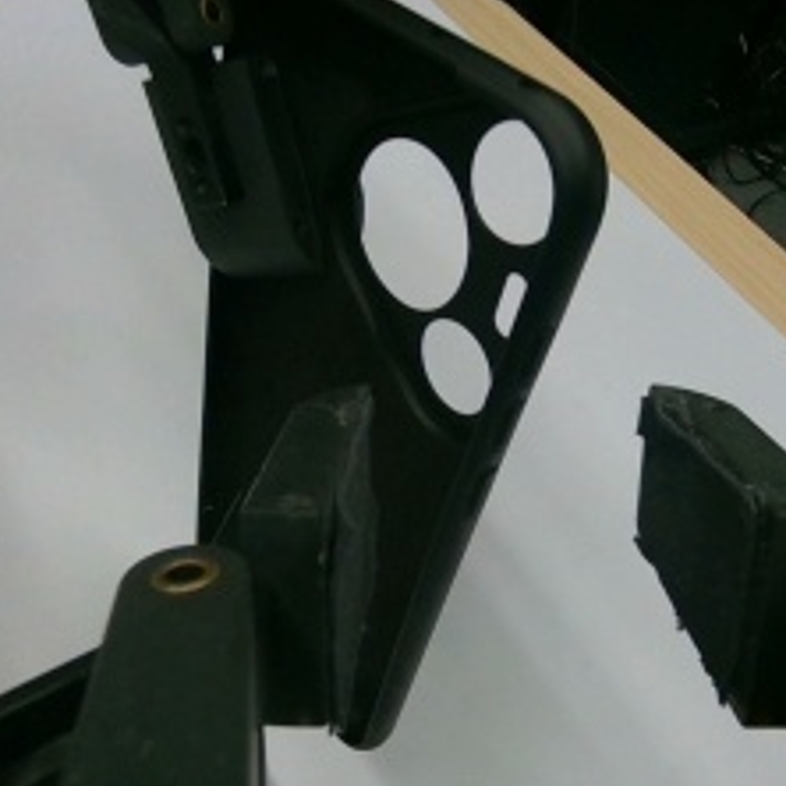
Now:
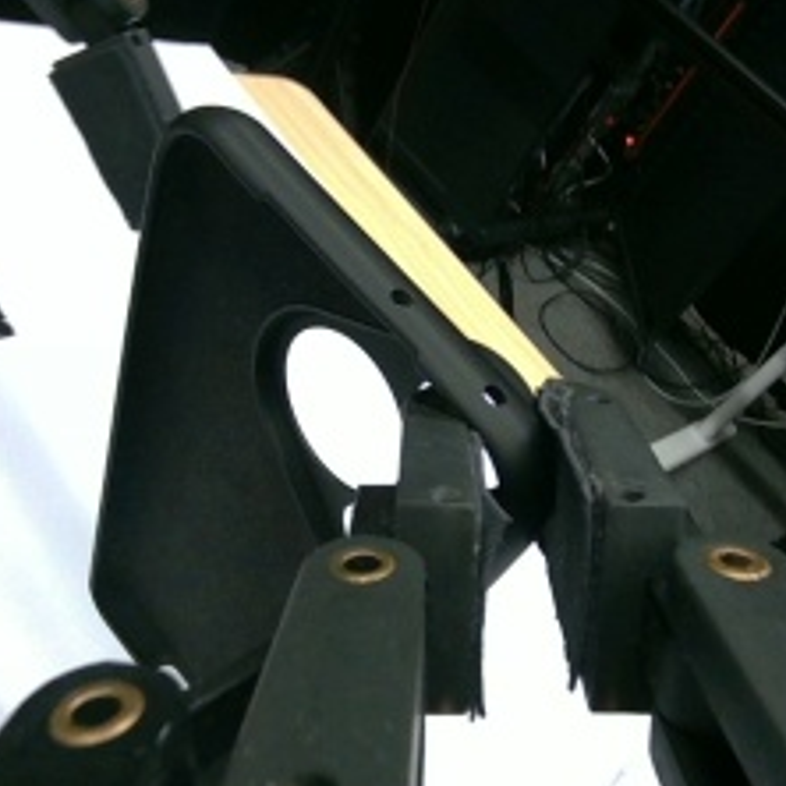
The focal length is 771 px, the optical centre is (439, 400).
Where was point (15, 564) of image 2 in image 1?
hidden
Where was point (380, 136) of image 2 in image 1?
[561, 48]
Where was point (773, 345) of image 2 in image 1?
out of view
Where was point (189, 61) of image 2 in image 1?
out of view
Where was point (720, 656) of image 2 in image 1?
on the gripper
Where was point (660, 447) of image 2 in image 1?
out of view
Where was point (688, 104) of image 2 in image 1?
out of view
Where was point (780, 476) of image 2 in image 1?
out of view
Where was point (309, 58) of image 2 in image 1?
out of view
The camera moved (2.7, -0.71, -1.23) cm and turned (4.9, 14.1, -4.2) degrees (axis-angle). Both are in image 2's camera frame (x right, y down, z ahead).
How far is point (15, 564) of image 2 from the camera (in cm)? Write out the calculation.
In image 1: hidden, so can't triangulate
Estimated depth ≈ 27.3 cm
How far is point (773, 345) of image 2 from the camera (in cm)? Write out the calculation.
In image 1: out of view, so can't triangulate
Estimated depth ≈ 181.2 cm
